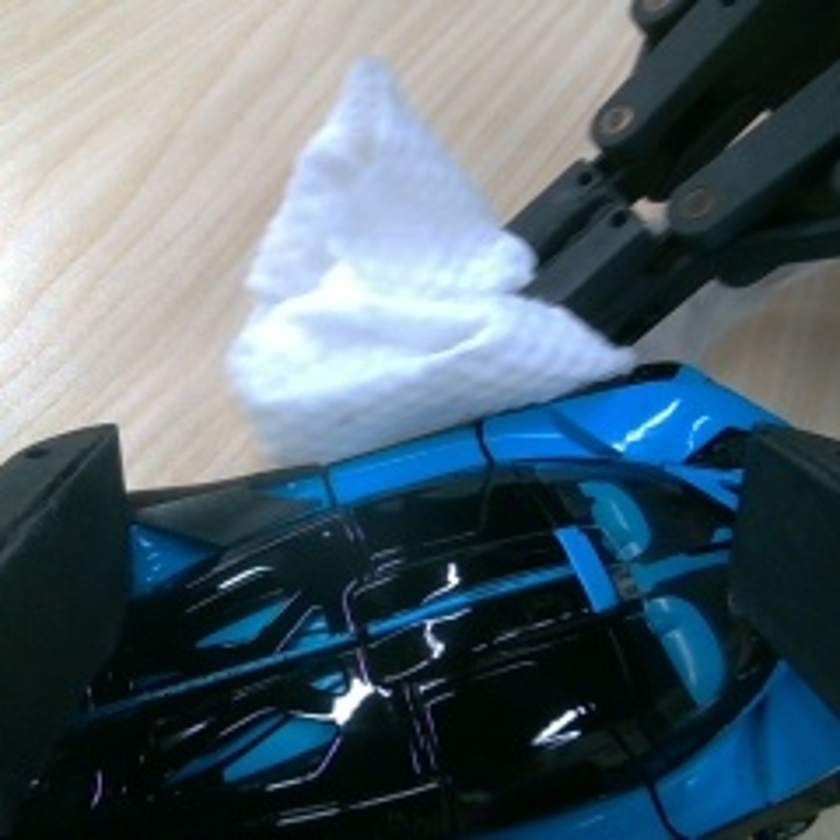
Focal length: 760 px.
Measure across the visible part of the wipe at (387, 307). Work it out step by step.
Real span ≈ 5.1 cm
Opposite edges: (254, 423), (492, 217)
Span in pixels = √((492 - 254)² + (423 - 217)²) = 315 px
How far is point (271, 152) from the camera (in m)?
0.191
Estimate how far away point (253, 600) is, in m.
0.094
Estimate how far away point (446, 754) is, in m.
0.085
